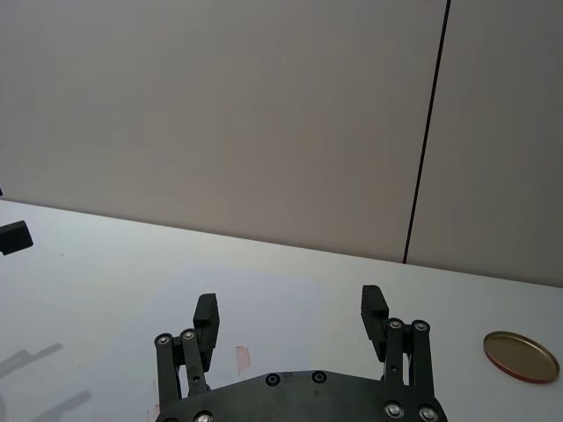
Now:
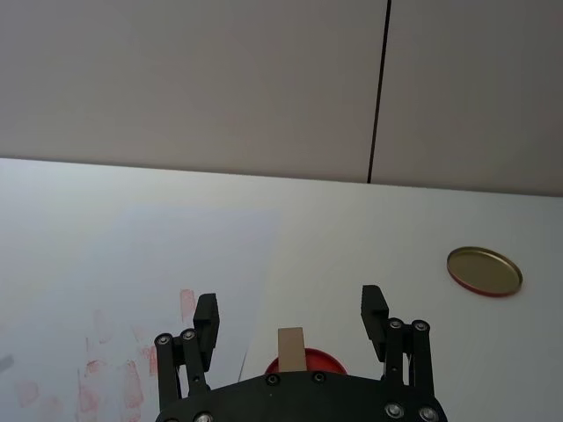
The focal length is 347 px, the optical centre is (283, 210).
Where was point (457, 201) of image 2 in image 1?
[490, 287]
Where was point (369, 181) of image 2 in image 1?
[404, 262]
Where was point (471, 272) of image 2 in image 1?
[507, 355]
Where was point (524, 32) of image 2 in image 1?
[546, 145]
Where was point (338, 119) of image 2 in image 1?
[380, 203]
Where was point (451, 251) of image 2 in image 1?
[487, 333]
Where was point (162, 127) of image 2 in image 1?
[222, 198]
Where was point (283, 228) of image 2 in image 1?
[328, 297]
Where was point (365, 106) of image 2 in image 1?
[405, 195]
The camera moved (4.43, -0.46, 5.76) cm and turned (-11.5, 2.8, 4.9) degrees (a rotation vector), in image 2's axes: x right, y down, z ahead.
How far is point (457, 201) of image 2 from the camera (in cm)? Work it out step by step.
Match in image 1: (490, 287)
Lens distortion: small
With the camera's turn undone = (490, 287) rotated by (11.5, -2.8, -4.9) degrees = (467, 199)
Shift in x = 467 - 457 = 10 px
Pixels from centre = 467 - 283 = 184 px
Depth = (focal length * move right - pixels from centre * move ahead) / shift = (347 * 4.43 - 184 * 5.76) / 10 = (1537.21 - 1059.84) / 10 = 477.37 / 10 = 47.7 cm
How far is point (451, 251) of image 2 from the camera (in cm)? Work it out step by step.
Match in image 1: (487, 333)
Lens distortion: small
With the camera's turn undone = (487, 333) rotated by (11.5, -2.8, -4.9) degrees = (463, 241)
Shift in x = 463 - 451 = 12 px
Pixels from centre = 463 - 283 = 180 px
Depth = (focal length * move right - pixels from centre * move ahead) / shift = (347 * 4.43 - 180 * 5.76) / 12 = (1537.21 - 1036.8) / 12 = 500.41 / 12 = 41.7 cm
